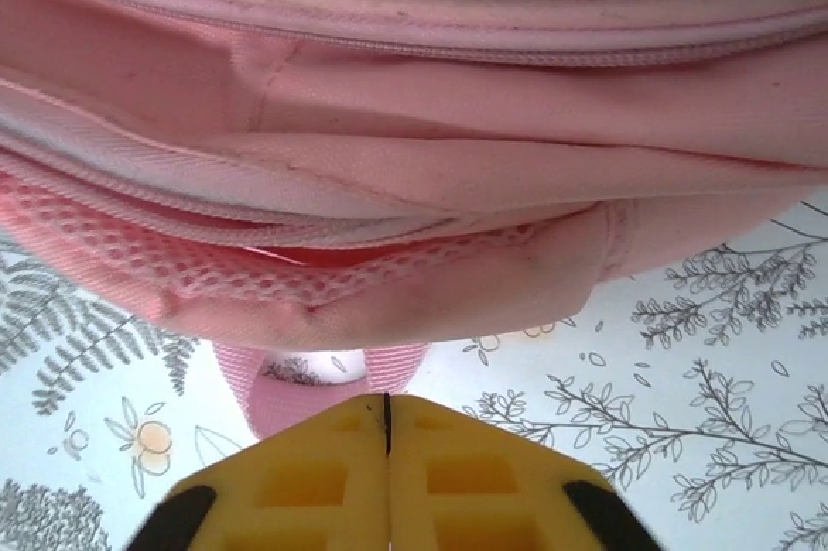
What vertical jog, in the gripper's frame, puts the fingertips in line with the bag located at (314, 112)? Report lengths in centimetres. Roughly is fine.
4 up
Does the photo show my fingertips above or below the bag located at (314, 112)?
below
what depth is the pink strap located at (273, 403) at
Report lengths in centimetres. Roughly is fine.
16
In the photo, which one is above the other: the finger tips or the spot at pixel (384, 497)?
the finger tips
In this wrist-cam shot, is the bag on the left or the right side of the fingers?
left
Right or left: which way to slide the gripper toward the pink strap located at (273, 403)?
left
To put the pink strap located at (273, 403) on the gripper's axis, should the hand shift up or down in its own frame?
down
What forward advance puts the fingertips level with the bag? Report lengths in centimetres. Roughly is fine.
4
